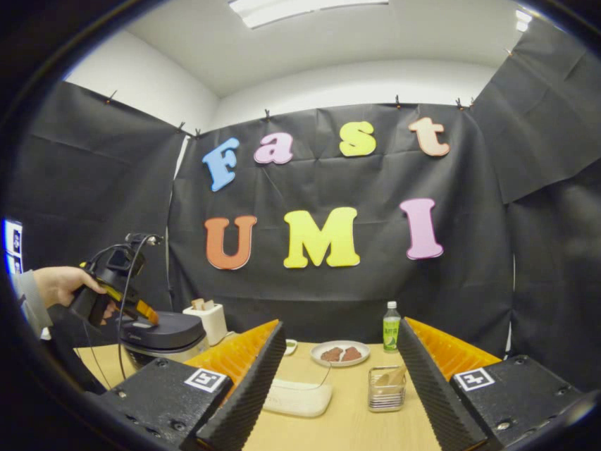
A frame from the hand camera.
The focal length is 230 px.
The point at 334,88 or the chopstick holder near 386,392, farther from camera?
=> point at 334,88
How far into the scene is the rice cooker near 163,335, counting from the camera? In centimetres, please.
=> 34.1
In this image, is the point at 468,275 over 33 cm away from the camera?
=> Yes.
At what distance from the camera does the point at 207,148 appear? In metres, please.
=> 1.333
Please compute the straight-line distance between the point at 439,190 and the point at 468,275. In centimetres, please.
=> 46.5
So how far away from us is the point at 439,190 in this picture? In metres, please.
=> 0.875
